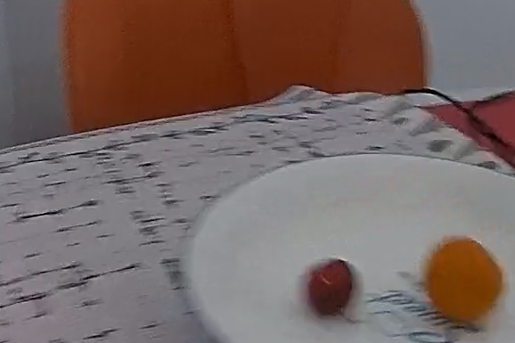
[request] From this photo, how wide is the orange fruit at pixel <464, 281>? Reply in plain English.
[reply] The true width of the orange fruit at pixel <464, 281> is 4 cm.
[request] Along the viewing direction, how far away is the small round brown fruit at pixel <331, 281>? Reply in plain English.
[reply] The small round brown fruit at pixel <331, 281> is at a depth of 29 cm.
